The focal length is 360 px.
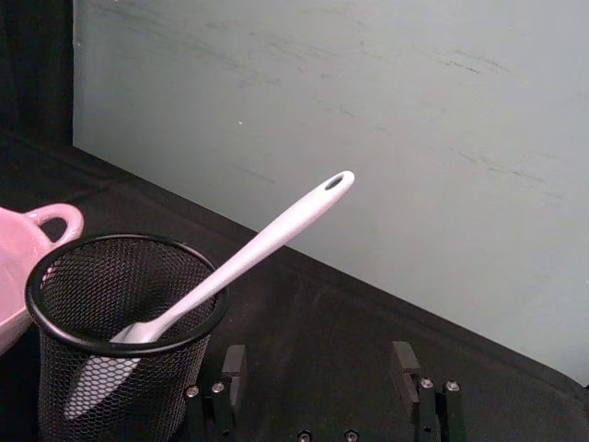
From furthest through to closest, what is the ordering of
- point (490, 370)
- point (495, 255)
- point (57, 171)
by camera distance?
point (495, 255) > point (57, 171) > point (490, 370)

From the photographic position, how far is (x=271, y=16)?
646 millimetres

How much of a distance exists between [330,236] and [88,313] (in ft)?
1.948

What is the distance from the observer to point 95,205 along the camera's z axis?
394 millimetres

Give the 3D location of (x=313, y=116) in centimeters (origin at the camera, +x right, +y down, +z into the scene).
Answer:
(3.7, -19.9, 68.7)

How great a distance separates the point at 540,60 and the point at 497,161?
6.34 inches

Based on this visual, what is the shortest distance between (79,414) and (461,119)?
2.108ft

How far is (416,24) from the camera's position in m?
0.581

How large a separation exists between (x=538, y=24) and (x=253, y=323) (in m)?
0.591

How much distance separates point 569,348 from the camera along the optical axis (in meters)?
0.693

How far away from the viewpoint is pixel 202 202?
834 millimetres

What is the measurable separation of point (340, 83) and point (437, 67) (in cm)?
16.4

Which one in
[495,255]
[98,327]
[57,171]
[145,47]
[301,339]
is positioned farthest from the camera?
[145,47]

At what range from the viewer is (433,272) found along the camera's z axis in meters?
0.724

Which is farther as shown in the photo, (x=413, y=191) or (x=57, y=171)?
(x=413, y=191)

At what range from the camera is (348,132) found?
2.220 ft

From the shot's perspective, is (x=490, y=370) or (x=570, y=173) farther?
(x=570, y=173)

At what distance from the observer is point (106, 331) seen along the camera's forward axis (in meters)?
0.218

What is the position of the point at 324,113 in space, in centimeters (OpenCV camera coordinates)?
(5.7, -20.2, 67.8)

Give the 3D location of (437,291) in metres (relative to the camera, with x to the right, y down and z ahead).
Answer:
(0.293, 0.142, 0.735)

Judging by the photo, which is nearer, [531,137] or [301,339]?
[301,339]

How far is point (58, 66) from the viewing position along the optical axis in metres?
0.765

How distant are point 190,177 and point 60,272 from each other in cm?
66.2
